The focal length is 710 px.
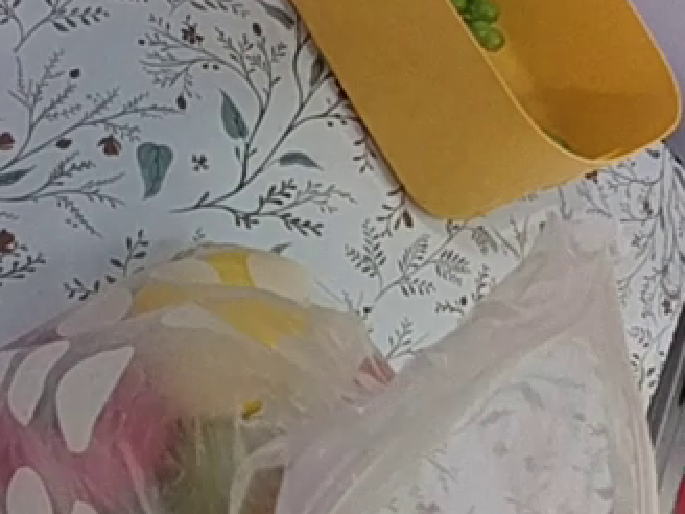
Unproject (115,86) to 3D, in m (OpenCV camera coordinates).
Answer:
(-0.121, -0.092, 0.362)

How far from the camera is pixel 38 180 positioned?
320 millimetres

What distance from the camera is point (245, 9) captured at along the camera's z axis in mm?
432

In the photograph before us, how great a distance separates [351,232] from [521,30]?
250 mm

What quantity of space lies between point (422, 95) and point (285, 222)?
0.10 m

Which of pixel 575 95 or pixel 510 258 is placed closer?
pixel 510 258

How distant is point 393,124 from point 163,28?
147 millimetres

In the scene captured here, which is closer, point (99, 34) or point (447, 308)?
point (99, 34)

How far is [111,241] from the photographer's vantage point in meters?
0.33

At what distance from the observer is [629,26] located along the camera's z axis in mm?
472

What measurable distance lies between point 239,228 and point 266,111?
8.1cm

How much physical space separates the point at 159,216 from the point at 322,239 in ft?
0.31

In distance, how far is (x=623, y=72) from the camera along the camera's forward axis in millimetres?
485

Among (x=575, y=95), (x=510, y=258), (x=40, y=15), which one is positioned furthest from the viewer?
(x=575, y=95)

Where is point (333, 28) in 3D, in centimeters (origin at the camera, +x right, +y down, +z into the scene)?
(-0.5, -13.9, 42.0)

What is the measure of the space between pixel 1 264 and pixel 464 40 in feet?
0.81

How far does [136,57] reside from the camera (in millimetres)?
376

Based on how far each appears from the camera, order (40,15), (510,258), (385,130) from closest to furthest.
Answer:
(40,15)
(385,130)
(510,258)

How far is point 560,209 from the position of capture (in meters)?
0.52

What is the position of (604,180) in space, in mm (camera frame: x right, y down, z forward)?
(221, -63, 571)

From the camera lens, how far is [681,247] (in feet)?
1.99

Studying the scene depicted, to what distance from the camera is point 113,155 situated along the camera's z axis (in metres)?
0.35
